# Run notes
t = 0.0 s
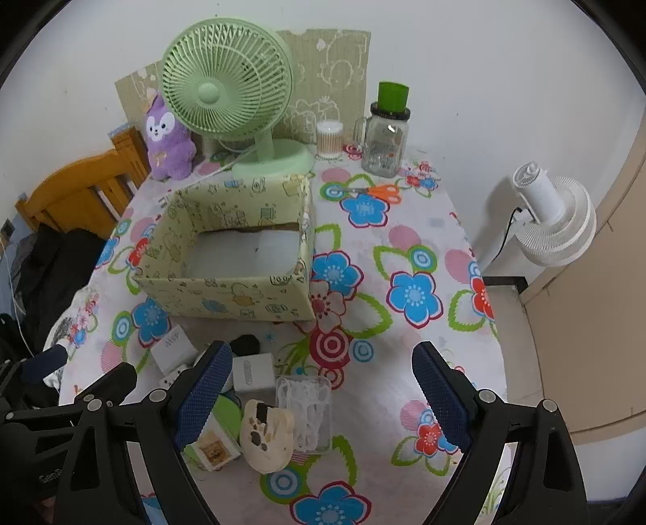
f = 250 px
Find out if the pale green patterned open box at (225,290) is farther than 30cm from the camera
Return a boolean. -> false
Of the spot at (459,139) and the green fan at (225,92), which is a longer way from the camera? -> the spot at (459,139)
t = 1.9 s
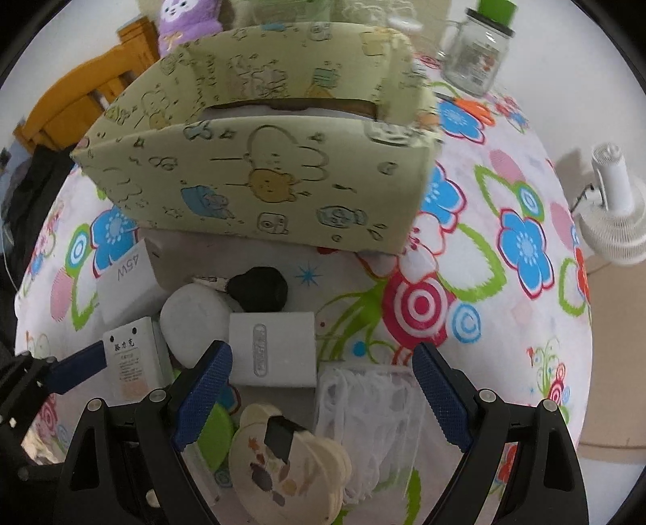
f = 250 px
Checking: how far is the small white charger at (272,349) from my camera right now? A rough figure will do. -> 12cm
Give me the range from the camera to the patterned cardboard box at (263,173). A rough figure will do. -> 9cm
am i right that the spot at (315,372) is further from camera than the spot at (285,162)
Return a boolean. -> true
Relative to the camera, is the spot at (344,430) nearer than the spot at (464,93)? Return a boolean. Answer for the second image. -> true
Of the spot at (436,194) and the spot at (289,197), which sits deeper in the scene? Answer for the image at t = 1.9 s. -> the spot at (436,194)
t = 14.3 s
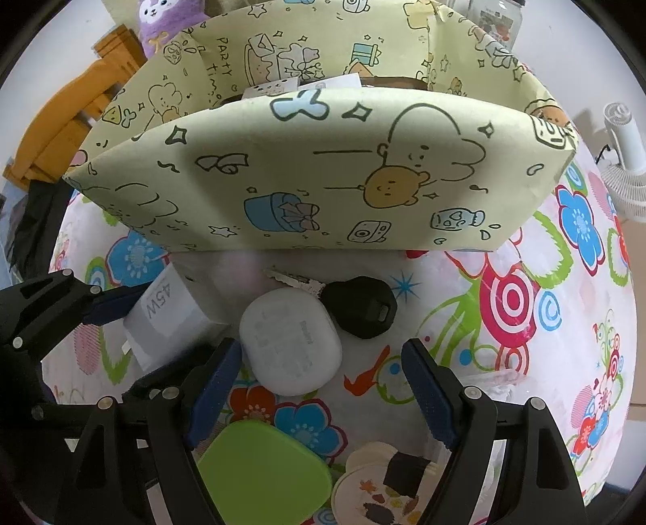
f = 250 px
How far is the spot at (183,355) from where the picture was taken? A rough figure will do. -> 11cm
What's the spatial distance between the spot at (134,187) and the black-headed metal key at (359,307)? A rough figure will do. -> 11cm
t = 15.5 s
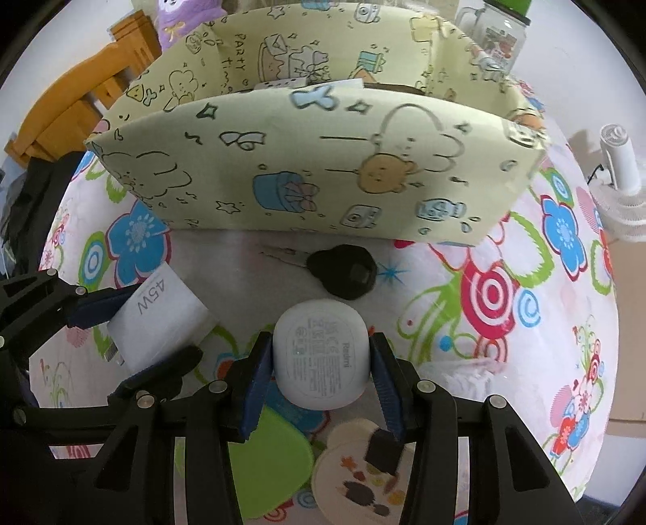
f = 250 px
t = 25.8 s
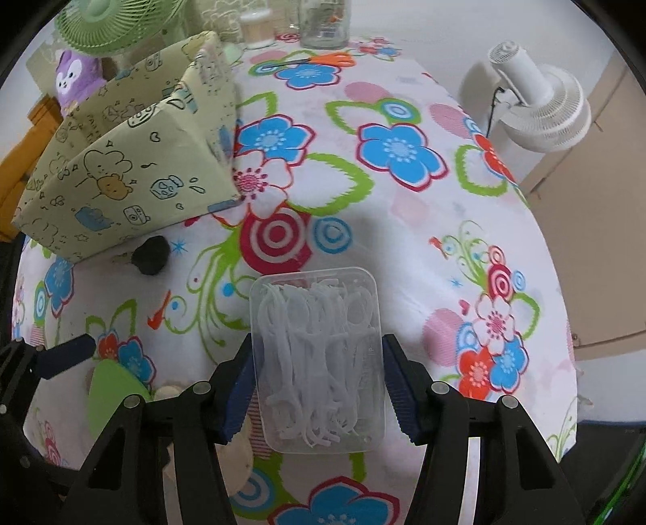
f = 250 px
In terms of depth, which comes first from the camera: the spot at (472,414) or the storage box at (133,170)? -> the spot at (472,414)
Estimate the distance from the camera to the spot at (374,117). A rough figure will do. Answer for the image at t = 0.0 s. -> 37cm
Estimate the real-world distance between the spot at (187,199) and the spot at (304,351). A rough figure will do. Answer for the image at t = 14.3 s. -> 8cm
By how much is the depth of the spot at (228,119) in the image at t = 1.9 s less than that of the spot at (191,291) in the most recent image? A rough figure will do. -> 8cm
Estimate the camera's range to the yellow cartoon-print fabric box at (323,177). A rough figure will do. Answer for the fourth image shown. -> 9cm
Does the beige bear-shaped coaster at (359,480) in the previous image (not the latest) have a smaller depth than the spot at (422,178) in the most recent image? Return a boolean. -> true
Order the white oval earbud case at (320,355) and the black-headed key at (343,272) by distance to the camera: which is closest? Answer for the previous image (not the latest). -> the white oval earbud case
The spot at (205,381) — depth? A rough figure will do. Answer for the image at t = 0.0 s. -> 8cm
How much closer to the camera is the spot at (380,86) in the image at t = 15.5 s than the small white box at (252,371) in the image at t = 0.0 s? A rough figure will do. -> 8cm
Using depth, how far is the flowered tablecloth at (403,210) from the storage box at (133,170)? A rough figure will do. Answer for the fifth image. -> 18cm
